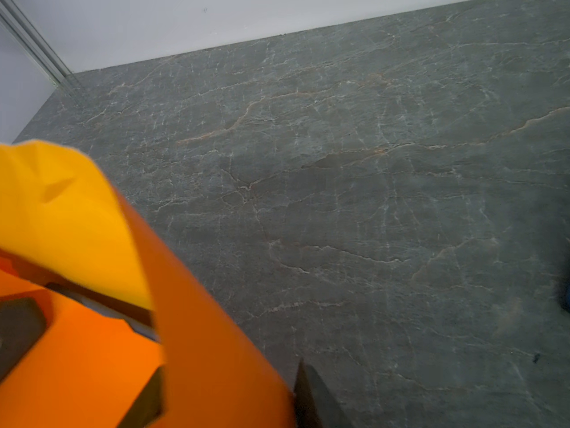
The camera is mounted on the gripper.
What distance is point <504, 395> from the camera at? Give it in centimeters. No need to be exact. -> 19
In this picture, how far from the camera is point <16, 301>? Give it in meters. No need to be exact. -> 0.10
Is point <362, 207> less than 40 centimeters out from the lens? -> yes
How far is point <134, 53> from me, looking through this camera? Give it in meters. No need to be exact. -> 0.52
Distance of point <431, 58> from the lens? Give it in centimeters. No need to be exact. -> 33
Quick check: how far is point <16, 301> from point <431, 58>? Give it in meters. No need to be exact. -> 0.39
